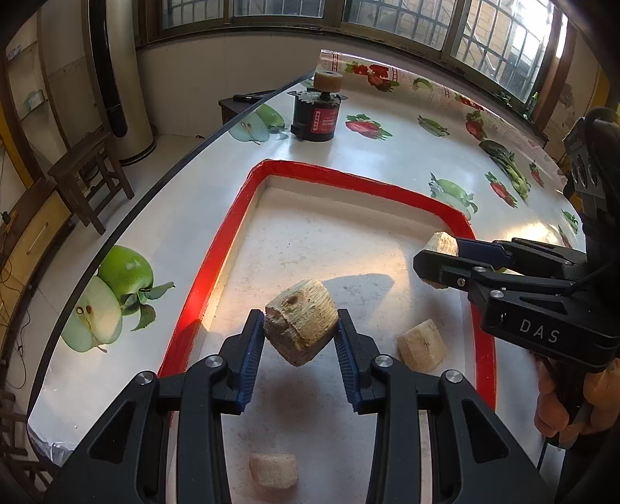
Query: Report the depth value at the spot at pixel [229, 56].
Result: 40.2 in
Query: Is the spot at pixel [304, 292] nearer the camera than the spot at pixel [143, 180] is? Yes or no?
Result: yes
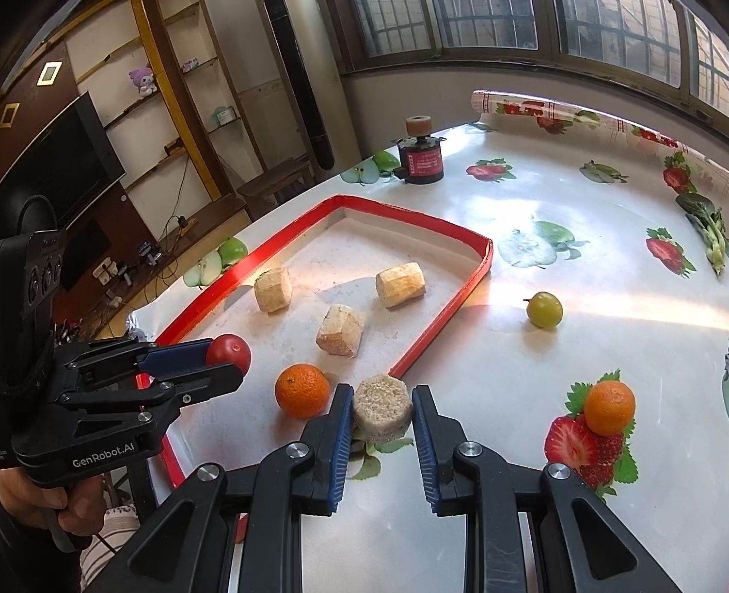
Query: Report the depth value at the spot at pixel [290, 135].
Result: 74.5 in
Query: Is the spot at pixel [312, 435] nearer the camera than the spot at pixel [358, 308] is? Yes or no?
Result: yes
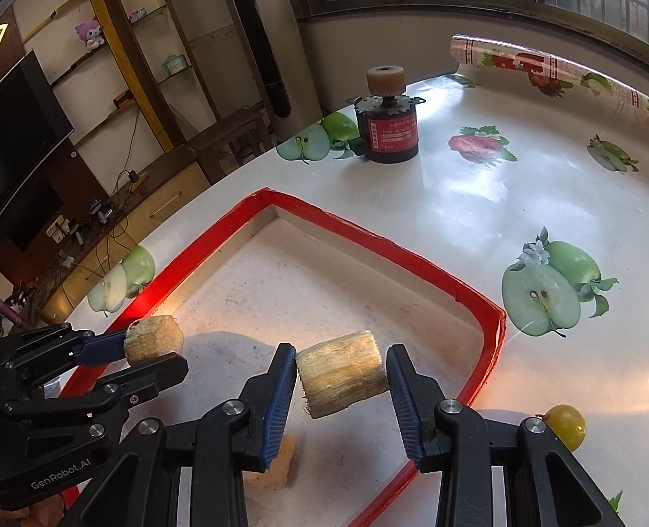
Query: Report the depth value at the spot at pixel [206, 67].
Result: 58.4 in
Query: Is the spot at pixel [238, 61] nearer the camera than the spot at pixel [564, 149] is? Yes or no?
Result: no
